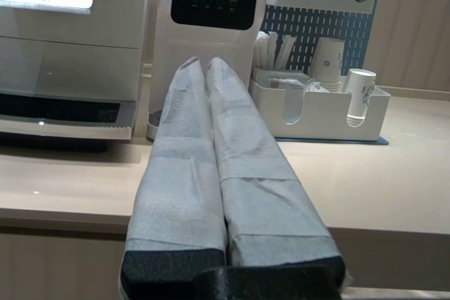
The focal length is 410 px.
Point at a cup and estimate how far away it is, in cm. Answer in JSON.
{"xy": [360, 79], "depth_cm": 80.5}
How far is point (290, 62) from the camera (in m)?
0.91
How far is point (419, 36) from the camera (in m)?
1.19
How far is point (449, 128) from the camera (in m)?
0.98
